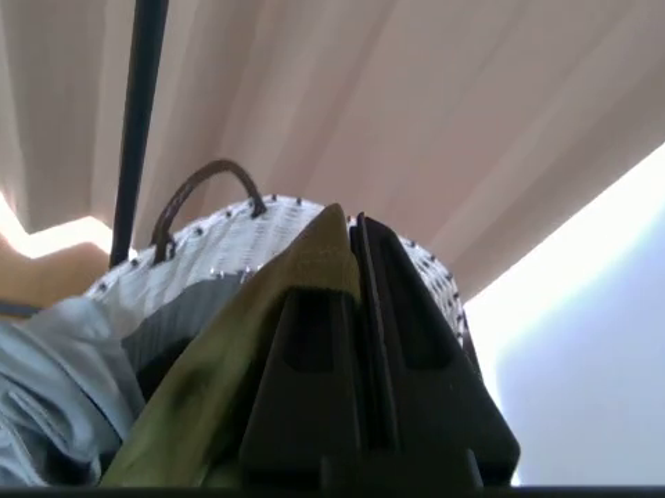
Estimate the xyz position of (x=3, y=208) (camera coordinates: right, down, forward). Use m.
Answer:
(-0.610, -0.076, 0.811)

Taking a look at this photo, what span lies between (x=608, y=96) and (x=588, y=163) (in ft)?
0.439

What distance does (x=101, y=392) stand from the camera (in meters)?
0.307

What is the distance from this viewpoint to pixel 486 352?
3.343 ft

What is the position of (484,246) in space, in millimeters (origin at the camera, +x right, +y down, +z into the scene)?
(317, -3, 954)

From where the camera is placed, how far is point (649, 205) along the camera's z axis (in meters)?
0.757

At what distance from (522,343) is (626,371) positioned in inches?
8.37

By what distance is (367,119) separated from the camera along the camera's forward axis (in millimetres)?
717

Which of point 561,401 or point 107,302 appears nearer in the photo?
point 107,302

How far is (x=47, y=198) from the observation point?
31.32 inches

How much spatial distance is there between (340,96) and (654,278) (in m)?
0.574

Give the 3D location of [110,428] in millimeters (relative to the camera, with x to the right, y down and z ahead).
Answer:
(-158, 128, 314)

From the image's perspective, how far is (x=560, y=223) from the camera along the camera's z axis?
34.41 inches

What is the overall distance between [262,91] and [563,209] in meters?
0.585

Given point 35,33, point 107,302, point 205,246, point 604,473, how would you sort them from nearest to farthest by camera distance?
1. point 107,302
2. point 205,246
3. point 35,33
4. point 604,473

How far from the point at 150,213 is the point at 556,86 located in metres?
0.718

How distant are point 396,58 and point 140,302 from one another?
47.8 centimetres

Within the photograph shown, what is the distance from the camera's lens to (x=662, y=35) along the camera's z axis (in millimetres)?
630

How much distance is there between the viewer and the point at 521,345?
93.8 cm

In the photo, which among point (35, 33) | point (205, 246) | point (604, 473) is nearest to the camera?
point (205, 246)

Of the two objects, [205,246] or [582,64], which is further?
[582,64]

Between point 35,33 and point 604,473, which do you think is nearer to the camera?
point 35,33

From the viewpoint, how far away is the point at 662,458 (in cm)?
66.5
